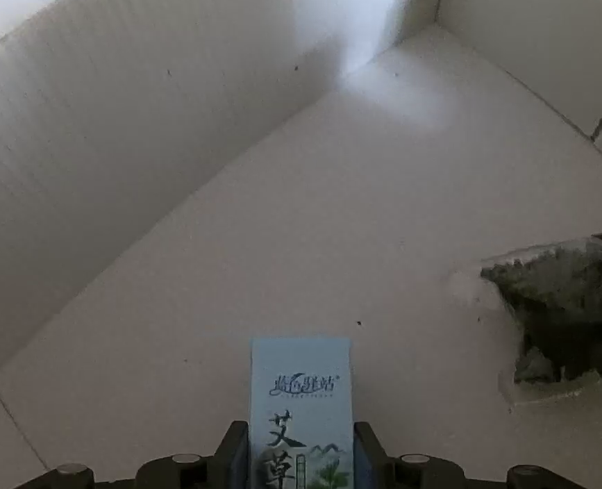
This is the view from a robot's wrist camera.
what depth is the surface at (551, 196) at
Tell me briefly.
It's 0.200 m away.

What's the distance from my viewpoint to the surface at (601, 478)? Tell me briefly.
0.155 m, roughly.

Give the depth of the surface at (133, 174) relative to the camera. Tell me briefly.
Roughly 0.171 m from the viewpoint.

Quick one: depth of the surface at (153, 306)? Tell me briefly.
It's 0.182 m away.

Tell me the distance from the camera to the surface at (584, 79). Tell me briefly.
About 0.191 m from the camera.

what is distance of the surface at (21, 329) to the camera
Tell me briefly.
Somewhere near 0.174 m.

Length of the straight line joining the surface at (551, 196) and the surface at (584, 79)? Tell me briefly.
They're about 0.054 m apart.

